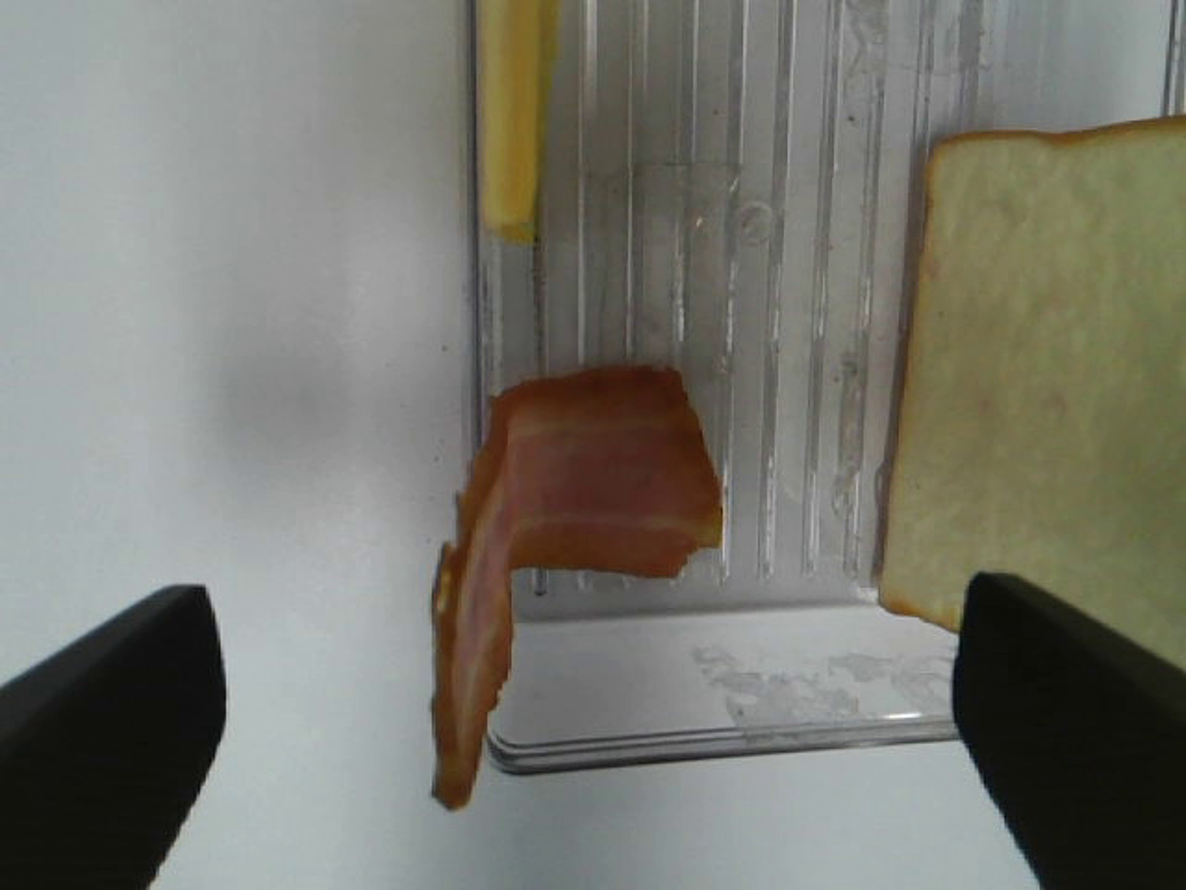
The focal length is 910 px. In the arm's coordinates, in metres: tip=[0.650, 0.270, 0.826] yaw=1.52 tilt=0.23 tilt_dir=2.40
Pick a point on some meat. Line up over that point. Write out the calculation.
Meat: at (590, 477)
Going straight down, the gripper lands at: (529, 481)
Error right in the picture ~ 0.014 m
Error up in the picture ~ -0.001 m
Picture right, in the arm's axes = (cos(yaw), sin(yaw)) = (cos(1.52), sin(1.52)) = (0.051, 0.999)
Picture up, in the arm's axes = (-sin(yaw), cos(yaw)) = (-0.999, 0.051)
Move = error right * picture right + error up * picture up = 0.014 * (0.051, 0.999) + (-0.001) * (-0.999, 0.051) = (0.002, 0.014) m
Target = tip + move = (0.650, 0.270) + (0.002, 0.014) = (0.652, 0.284) m
Length of the move = sqrt(0.002**2 + 0.014**2) = 0.014 m
Lined up to begin with (within 0.02 m)? 0.014 < 0.02, so yes
